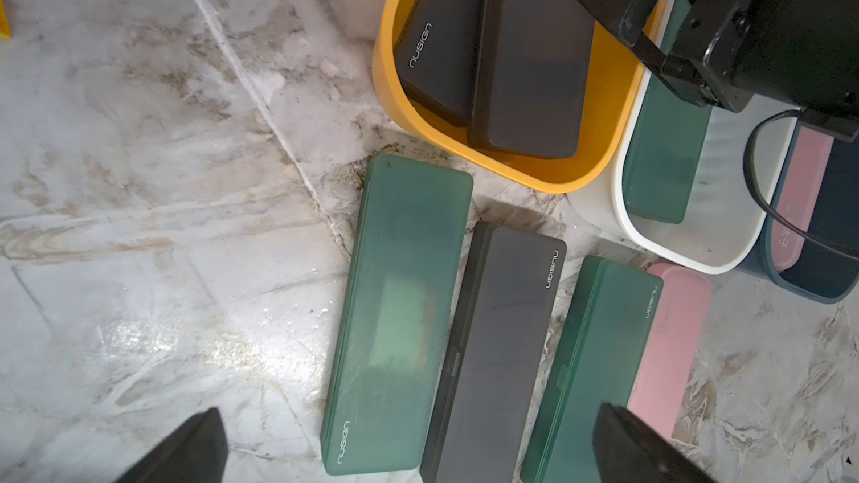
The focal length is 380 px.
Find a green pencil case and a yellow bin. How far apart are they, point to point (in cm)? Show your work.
Green pencil case: at (414, 208), depth: about 24.6 cm
Yellow bin: at (418, 118), depth: about 19.5 cm
Difference across the image: about 4.2 cm
Depth difference = 24.6 - 19.5 = 5.1 cm
Straight-line distance = sqrt(difference across the image^2 + depth difference^2) = sqrt(4.2^2 + 5.1^2) = 6.6 cm
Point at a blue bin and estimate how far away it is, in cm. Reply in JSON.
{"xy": [824, 275], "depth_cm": 37.3}
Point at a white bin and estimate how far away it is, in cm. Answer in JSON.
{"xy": [714, 237], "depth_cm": 31.4}
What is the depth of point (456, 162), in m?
0.277
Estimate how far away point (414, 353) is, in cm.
25.9
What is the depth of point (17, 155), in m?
0.193
